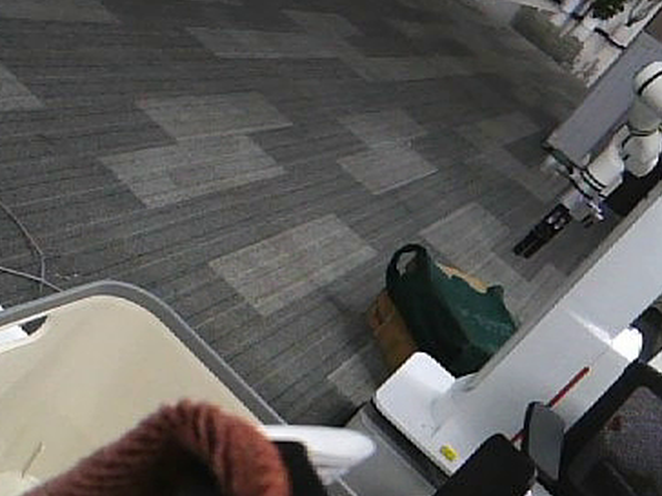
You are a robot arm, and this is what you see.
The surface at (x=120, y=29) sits 3.7 meters from the camera.
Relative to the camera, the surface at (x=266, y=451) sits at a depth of 0.1 meters.
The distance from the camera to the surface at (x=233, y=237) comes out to 2.9 meters.
